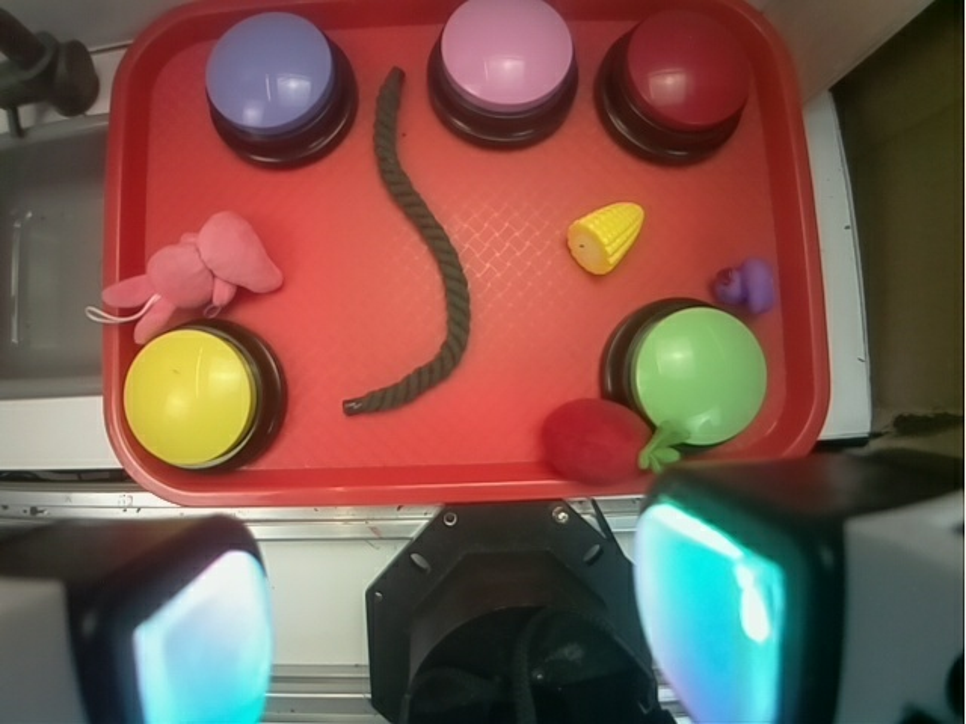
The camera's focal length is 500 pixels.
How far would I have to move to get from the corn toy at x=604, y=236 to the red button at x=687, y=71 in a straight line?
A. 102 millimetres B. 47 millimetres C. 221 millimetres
A
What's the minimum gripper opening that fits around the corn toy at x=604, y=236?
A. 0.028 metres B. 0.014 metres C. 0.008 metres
A
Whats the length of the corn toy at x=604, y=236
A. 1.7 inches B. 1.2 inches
A
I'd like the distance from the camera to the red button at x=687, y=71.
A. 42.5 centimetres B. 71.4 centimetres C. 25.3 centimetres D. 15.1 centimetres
C
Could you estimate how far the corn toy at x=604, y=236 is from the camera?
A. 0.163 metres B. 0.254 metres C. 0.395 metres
B
